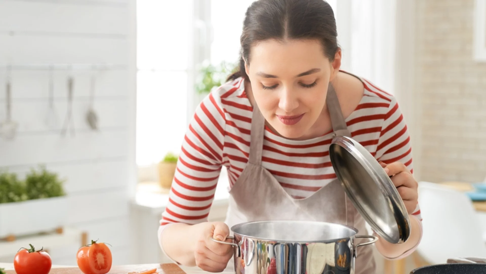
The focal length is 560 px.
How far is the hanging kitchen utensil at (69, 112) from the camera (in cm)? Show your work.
Edge pixels: (71, 76), (70, 135)
Physical size ~ 26.4 cm
Size in the image = sqrt((71 - 70)**2 + (135 - 76)**2) = 59 px
Depth = focal length * physical size / size in the image = 560 * 26.4 / 59 = 250.6 cm
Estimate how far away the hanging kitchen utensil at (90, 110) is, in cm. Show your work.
Edge pixels: (94, 71), (93, 130)
Physical size ~ 26.7 cm
Size in the image = sqrt((94 - 93)**2 + (130 - 71)**2) = 59 px
Depth = focal length * physical size / size in the image = 560 * 26.7 / 59 = 253.4 cm
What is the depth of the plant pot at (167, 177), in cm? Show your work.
Edge pixels: (167, 161), (164, 188)
Physical size ~ 13.9 cm
Size in the image = sqrt((167 - 164)**2 + (188 - 161)**2) = 27 px
Depth = focal length * physical size / size in the image = 560 * 13.9 / 27 = 288.3 cm
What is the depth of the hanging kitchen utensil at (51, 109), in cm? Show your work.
Edge pixels: (51, 65), (51, 129)
Physical size ~ 27.9 cm
Size in the image = 129 - 65 = 64 px
Depth = focal length * physical size / size in the image = 560 * 27.9 / 64 = 244.1 cm
